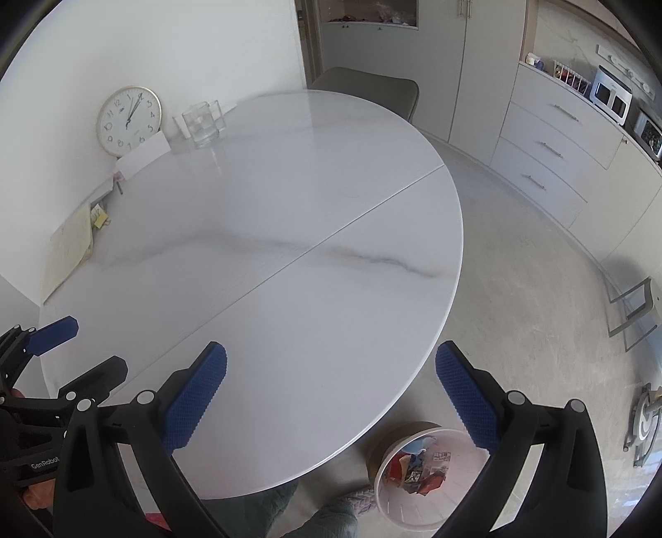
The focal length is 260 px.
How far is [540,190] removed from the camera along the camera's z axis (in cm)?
127.1

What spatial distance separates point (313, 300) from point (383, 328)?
0.326 feet

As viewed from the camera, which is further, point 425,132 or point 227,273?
point 425,132

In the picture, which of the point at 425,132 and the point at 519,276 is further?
the point at 425,132

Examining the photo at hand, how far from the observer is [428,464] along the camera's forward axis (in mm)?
505

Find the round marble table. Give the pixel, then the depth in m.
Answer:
(289,206), 0.438 m

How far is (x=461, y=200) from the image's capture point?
1436 millimetres

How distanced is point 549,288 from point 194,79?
6.395 ft

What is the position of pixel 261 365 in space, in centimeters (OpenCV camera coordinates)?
(-8.7, 11.6, 29.8)

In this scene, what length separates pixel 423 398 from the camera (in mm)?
891

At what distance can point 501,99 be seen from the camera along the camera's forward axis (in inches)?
43.13

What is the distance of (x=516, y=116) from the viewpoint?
1.089m

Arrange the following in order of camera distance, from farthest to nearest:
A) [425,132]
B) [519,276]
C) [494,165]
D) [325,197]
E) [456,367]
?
1. [425,132]
2. [494,165]
3. [519,276]
4. [325,197]
5. [456,367]

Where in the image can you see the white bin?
(426, 509)

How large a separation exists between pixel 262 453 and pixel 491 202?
178.7 cm

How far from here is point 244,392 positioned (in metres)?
0.280

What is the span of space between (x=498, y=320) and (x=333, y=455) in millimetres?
1122

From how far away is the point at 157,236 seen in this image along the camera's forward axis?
438 mm

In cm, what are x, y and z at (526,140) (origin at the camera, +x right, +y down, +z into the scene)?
(130.0, -87.8, 113.9)
